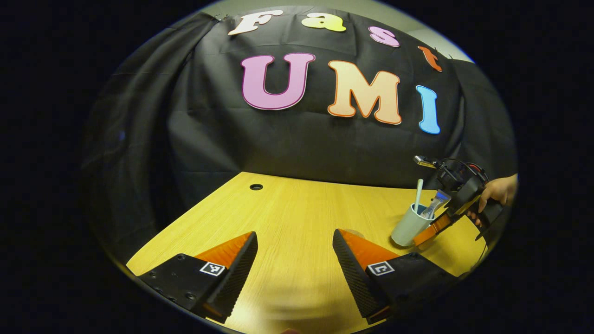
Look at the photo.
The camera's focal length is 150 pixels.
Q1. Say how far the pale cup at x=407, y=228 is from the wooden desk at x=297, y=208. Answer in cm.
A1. 33.9

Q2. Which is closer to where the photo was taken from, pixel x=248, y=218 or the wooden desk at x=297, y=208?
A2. pixel x=248, y=218

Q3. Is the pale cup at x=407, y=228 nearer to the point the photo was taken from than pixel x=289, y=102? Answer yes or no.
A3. Yes

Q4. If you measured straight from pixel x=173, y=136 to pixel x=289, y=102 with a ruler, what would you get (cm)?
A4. 60.5

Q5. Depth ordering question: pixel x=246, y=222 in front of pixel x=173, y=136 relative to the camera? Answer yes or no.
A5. Yes

